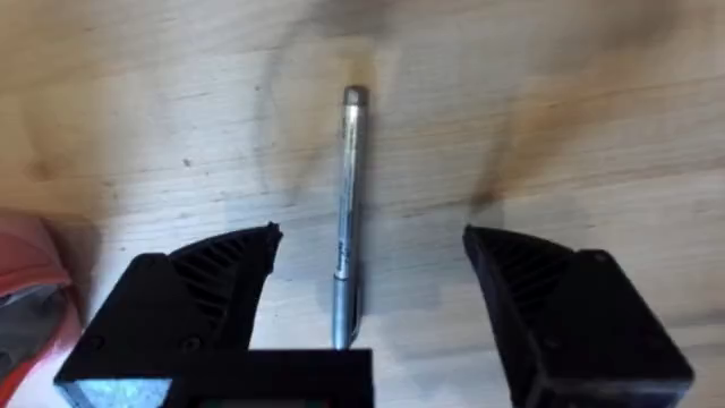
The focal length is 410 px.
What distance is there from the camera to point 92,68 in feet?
0.675

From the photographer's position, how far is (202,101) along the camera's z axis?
0.208m

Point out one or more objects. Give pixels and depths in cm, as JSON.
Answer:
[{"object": "table", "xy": [589, 102], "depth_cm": 19.9}, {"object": "pen", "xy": [347, 215], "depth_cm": 21.1}]

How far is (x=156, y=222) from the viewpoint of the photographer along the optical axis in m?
0.227

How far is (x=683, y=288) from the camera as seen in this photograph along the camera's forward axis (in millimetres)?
223

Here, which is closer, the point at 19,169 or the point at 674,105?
the point at 674,105

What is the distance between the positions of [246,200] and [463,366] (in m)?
0.157

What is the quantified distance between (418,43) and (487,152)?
2.48 inches

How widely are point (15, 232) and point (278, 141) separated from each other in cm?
13.2

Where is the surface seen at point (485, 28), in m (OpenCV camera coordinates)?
(0.055, -0.079, 0.193)

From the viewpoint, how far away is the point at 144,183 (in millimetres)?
221

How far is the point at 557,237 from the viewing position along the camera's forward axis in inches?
8.59

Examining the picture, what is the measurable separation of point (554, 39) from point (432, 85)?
0.060m

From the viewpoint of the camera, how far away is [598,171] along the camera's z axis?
208mm

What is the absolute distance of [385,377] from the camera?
0.811ft

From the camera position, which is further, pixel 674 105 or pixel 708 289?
pixel 708 289

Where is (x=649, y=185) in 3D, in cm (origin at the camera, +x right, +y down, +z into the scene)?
(14.2, -0.6, 20.8)
